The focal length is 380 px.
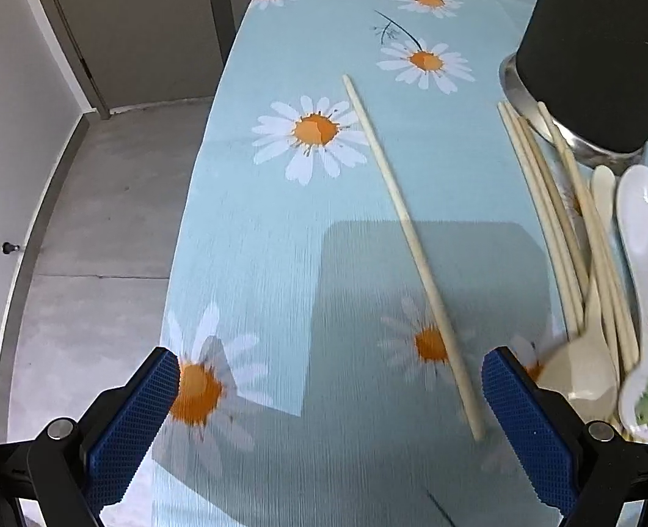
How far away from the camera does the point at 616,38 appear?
0.372 feet

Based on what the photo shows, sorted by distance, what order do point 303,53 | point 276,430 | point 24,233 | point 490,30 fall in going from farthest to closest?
point 24,233, point 490,30, point 303,53, point 276,430

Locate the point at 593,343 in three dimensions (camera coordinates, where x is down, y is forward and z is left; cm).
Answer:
(3.2, 11.5, -10.3)

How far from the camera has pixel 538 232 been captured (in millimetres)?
155

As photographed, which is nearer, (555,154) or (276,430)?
(276,430)

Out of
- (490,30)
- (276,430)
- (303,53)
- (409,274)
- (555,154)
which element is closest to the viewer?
(276,430)

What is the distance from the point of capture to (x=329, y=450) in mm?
118

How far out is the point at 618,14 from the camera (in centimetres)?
10.4

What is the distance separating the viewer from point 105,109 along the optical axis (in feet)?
4.522

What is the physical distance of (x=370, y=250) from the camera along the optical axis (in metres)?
0.151

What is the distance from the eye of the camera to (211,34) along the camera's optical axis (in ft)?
3.701

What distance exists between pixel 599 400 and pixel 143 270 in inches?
47.70

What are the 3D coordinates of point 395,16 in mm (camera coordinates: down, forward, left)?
(-184, 236, -53)

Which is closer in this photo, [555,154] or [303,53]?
[555,154]

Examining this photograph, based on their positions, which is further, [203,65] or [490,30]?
[203,65]

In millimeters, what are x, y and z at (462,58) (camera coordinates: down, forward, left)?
(-135, 213, -92)

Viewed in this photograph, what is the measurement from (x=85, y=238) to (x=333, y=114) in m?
1.301

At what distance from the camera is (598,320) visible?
0.410ft

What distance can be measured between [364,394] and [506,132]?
157 mm

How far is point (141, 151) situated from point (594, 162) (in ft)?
4.916

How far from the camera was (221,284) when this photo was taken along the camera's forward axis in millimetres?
145

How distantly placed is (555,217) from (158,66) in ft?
4.956

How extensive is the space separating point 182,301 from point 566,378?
0.485ft
